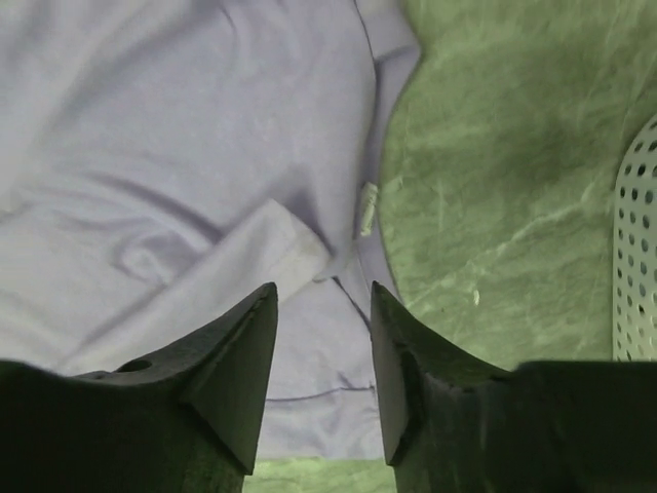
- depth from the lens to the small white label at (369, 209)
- Maybe 223 mm.
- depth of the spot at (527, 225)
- Maybe 225 mm.
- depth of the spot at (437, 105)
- Maybe 206 mm.
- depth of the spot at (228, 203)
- Maybe 223 mm.
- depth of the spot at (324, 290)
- Maybe 239 mm.
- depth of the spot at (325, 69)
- Maybe 202 mm.
